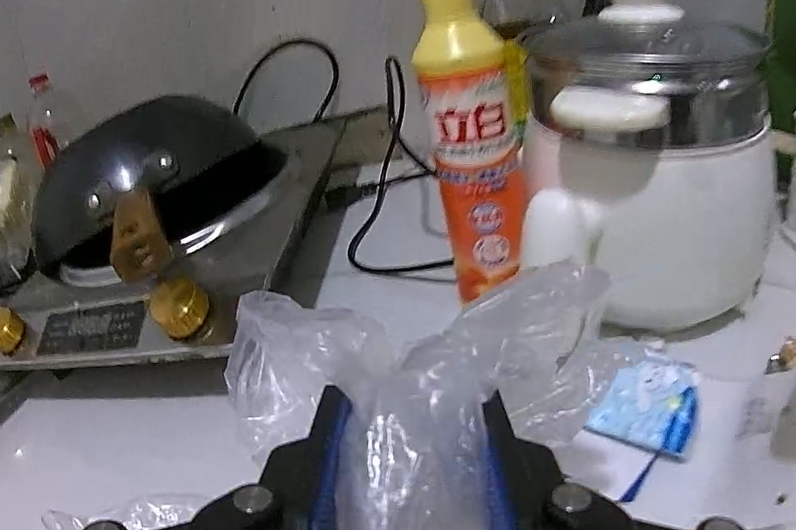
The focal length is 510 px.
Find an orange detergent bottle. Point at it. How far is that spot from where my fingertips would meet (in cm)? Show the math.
Where the fingertips would meet: at (404, 403), depth ~ 13.1 cm
Orange detergent bottle: at (461, 55), depth ~ 25.4 cm
Forward = object depth - fingertip depth = 25.4 - 13.1 = 12.3 cm
Right of the fingertips ~ 3.0 cm
Down from the fingertips ~ -15.0 cm
Distance = sqrt(forward**2 + right**2 + down**2) = sqrt(12.3**2 + 3.0**2 + (-15.0)**2) = 19.6 cm
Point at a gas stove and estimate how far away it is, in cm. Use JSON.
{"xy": [79, 316], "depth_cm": 36.3}
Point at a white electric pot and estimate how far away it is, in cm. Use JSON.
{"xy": [645, 144], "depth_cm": 24.2}
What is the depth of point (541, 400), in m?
0.13
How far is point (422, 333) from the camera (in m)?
0.37
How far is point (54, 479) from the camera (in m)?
0.31
